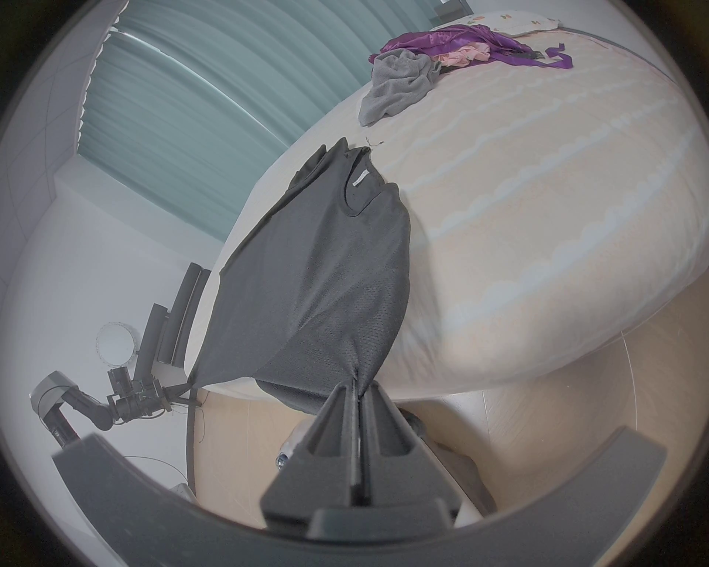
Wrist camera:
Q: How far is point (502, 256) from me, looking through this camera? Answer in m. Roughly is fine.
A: 0.11 meters
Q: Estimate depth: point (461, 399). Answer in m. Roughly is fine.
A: 0.42 meters
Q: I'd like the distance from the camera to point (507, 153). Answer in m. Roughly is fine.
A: 0.13 meters
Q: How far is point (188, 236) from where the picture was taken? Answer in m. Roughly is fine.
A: 1.88 meters
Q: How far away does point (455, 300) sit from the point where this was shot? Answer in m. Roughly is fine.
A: 0.13 meters
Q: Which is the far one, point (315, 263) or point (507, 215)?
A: point (315, 263)
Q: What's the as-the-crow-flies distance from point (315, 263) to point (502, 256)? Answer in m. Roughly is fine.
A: 0.19 meters
